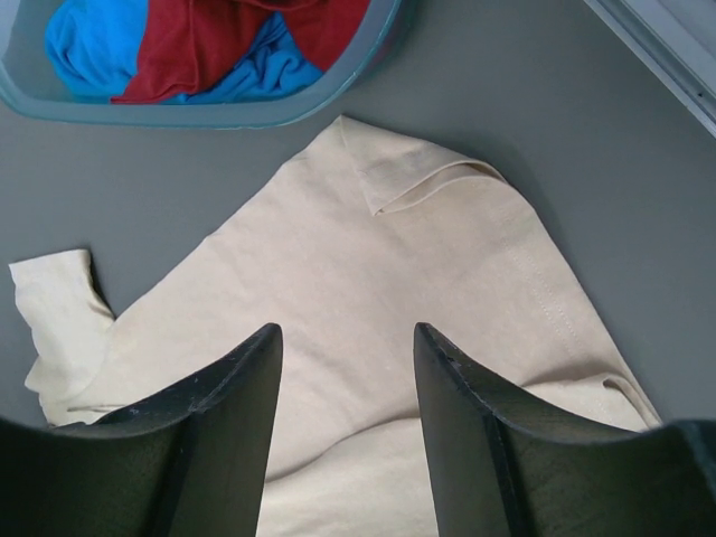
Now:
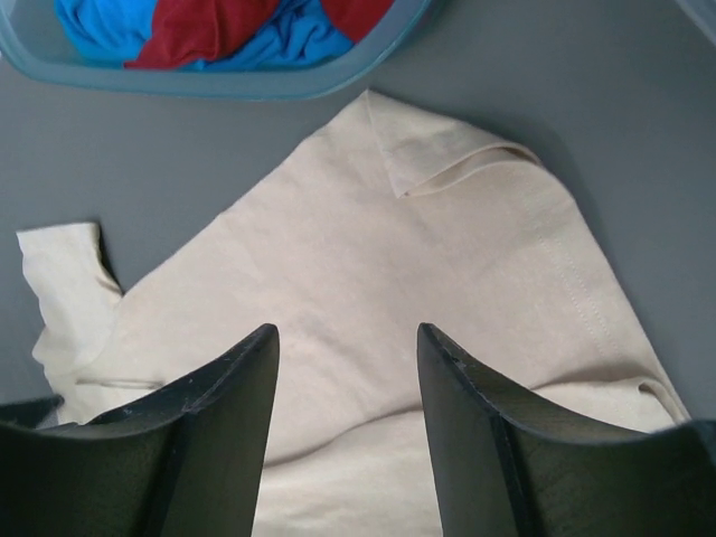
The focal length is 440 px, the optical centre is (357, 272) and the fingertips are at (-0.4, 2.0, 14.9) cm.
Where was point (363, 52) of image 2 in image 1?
[331, 79]
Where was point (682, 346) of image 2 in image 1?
[642, 342]
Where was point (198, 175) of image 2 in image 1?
[185, 201]
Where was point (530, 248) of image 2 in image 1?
[498, 257]
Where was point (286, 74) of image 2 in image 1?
[263, 104]
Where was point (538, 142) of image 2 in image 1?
[499, 157]
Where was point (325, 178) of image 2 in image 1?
[305, 199]
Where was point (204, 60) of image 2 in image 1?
[185, 94]
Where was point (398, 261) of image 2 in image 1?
[377, 275]
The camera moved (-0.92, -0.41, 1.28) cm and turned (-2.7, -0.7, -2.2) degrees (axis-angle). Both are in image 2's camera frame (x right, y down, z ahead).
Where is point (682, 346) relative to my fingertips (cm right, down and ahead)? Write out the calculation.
Same point in image 1: (642, 342)
Lens distortion: small
Corrected for the turn = (642, 342) rotated by (2.7, 0.7, 2.2) degrees = (645, 332)
Disparity in x = 645 - 682 = -37 px
Pixels from centre = 645 - 357 = 288 px
Depth = (focal length · move right - pixels from centre · move ahead) / disparity = (440 · (-0.92) - 288 · 1.28) / (-37) = (-404.8 - 368.64) / (-37) = -773.44 / (-37) = 20.9 cm
Right of the camera ≈ 15.7 cm
Down from the camera ≈ 3.6 cm
From the fingertips = (right, down, depth) - fingertips = (15.7, 3.6, 20.9) - (-0.4, 2.0, 14.9) = (16.1, 1.6, 6.0) cm
Between the fingers? no
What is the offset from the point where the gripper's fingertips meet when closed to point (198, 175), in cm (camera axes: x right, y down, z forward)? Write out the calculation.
Same point in image 1: (185, 201)
Lens distortion: small
Corrected for the turn = (185, 201) rotated by (2.7, 0.7, 2.2) degrees = (193, 173)
Disparity in x = 193 - 198 = -5 px, too small to triangulate
Depth ≈ 34.6 cm
Right of the camera = (x - centre x) · depth / focal length = (198 - 357) · 34.6 / 440 = -12.5 cm
Down from the camera = (y - centre y) · depth / focal length = (175 - 272) · 34.6 / 440 = -7.6 cm
From the fingertips = (right, down, depth) - fingertips = (-12.5, -7.6, 34.6) - (-0.4, 2.0, 14.9) = (-12.1, -9.6, 19.7) cm
Between the fingers? no
